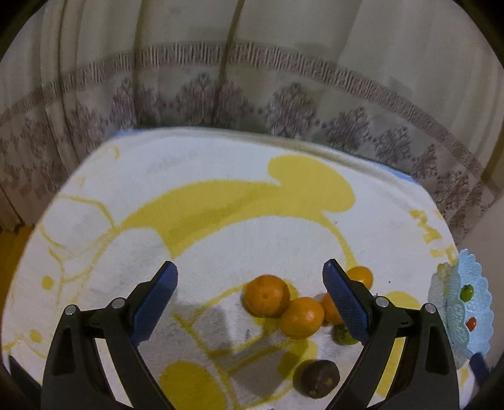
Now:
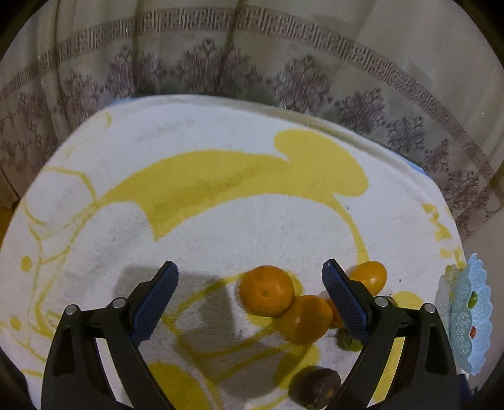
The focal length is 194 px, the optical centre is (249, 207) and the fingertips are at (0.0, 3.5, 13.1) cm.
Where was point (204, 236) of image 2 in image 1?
[212, 254]
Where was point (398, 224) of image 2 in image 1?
[386, 232]
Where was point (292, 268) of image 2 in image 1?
[288, 277]
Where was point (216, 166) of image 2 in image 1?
[219, 195]
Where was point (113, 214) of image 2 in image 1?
[133, 238]
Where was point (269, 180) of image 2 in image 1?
[265, 204]
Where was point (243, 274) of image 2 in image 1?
[247, 284]
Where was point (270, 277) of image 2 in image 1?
[269, 282]
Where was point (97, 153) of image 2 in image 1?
[110, 183]
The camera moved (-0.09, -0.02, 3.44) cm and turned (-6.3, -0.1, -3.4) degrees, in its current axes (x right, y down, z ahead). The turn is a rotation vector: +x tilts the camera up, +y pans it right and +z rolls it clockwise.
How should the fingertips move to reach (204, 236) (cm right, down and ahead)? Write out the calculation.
Match in image 1: (212, 254)
Lens distortion: small
Without the rotation = (212, 254) rotated by (6.3, 0.1, 3.4) degrees = (211, 230)
Shift in x = 211 - 204 = 7 px, too small to triangulate
Depth by eye ≈ 16.1 cm
Right of the camera ≈ -3.9 cm
Down from the camera ≈ 2.4 cm
Offset = (right, down, depth) - fingertips = (-3.9, 2.4, 16.1) - (0.0, 3.5, 13.1) = (-3.9, -1.1, 3.0) cm
Would the fingertips close on that exact spot? no
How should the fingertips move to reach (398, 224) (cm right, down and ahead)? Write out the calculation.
Match in image 1: (386, 232)
Lens distortion: too large to triangulate
Depth by eye ≈ 21.5 cm
Right of the camera ≈ 21.0 cm
Down from the camera ≈ 2.4 cm
Offset = (right, down, depth) - fingertips = (21.0, 2.4, 21.5) - (0.0, 3.5, 13.1) = (21.0, -1.1, 8.4) cm
Would the fingertips close on that exact spot? no
